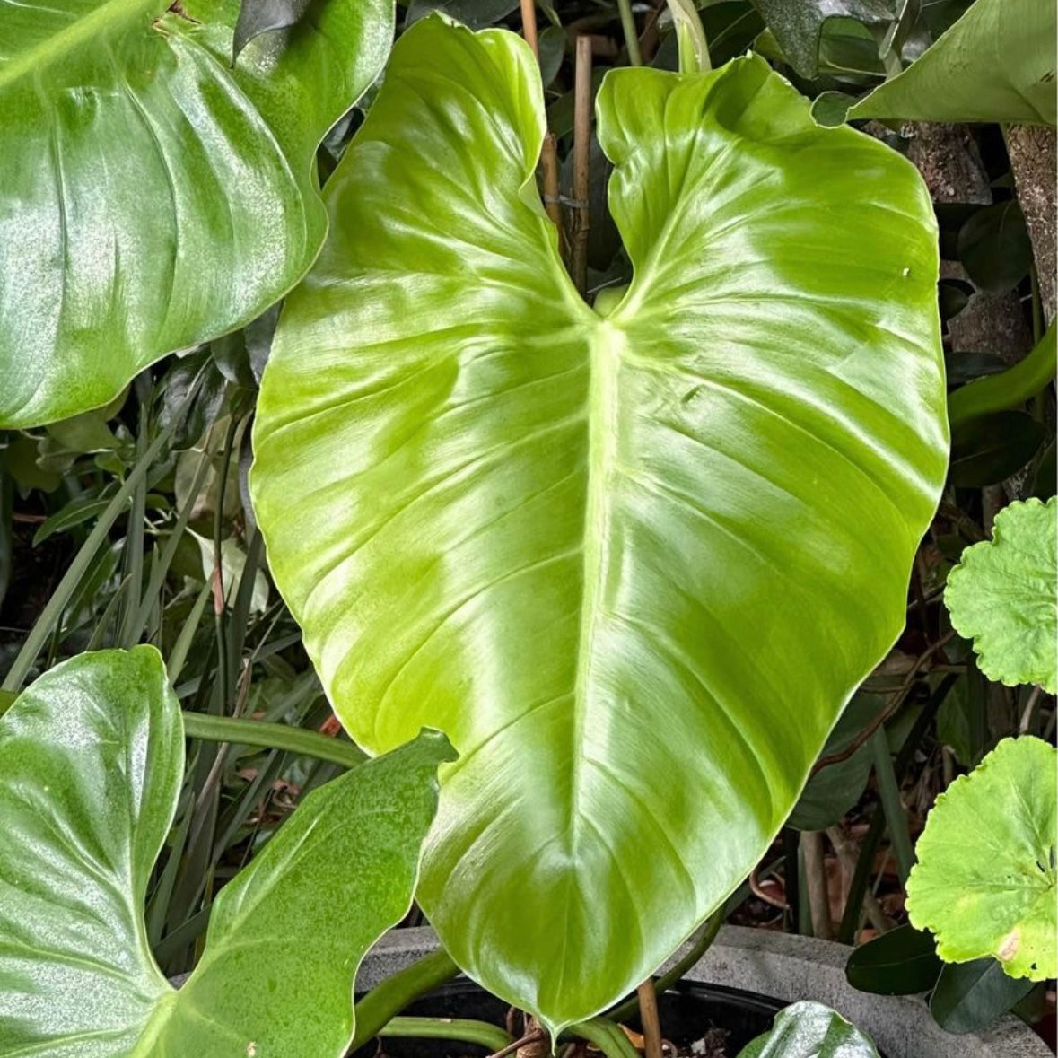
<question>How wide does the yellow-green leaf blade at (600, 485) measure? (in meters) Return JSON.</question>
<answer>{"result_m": 0.290}</answer>
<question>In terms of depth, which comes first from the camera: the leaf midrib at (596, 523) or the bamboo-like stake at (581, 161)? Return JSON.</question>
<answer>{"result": "leaf midrib"}</answer>
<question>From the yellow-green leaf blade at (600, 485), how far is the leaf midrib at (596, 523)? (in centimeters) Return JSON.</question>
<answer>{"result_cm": 1.8}</answer>
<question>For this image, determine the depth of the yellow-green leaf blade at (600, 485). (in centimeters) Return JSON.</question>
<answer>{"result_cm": 83.7}</answer>
